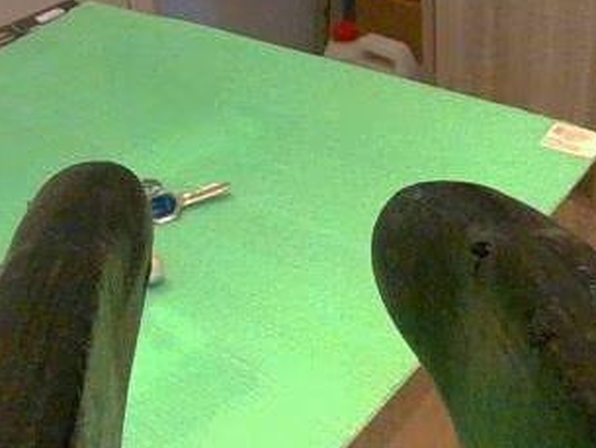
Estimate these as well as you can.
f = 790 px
depth order the spot at (342, 36) vs the spot at (73, 267) - farther	The spot at (342, 36).
the spot at (210, 57) depth value	543 millimetres.
Distance (the spot at (210, 57), the spot at (182, 292))	237 millimetres.
camera depth of the spot at (53, 155)	471 millimetres.
the spot at (182, 292) or the spot at (292, 155) in front	The spot at (182, 292).
est. distance the spot at (342, 36) to the spot at (53, 155)	732 millimetres.
